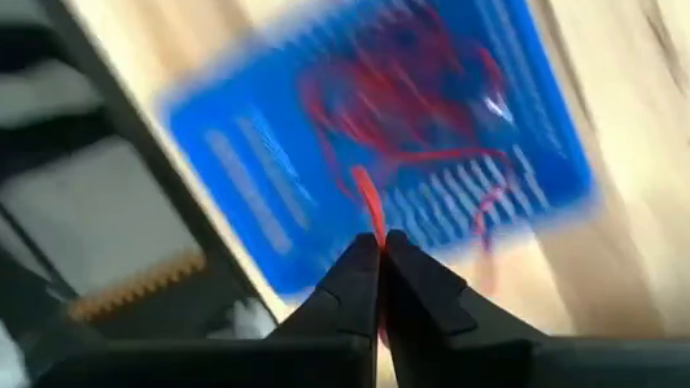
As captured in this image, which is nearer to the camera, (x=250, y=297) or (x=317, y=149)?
(x=317, y=149)

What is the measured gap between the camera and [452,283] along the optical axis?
76mm

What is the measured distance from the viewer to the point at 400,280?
0.267ft

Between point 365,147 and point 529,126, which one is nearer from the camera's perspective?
point 529,126

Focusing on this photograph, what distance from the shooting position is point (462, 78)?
0.675ft

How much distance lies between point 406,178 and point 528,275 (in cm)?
9.4

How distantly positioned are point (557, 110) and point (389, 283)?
0.103m

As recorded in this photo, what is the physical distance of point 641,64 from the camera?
189 mm

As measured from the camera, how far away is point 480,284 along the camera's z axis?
25.8 centimetres

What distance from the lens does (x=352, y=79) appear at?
218mm

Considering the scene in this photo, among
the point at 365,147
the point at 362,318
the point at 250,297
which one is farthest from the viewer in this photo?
the point at 250,297

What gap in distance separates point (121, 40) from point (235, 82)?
9.0cm

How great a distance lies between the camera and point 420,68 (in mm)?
208

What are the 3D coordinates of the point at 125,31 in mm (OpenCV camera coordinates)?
(-126, -93, 237)

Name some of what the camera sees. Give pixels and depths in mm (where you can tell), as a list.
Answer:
- blue basket (245, 178): 217 mm
- red band (371, 197)

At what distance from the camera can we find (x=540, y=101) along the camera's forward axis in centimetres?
15.9

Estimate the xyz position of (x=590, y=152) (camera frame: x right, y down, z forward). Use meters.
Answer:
(0.124, -0.021, 0.210)

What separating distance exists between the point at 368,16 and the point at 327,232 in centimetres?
11.9
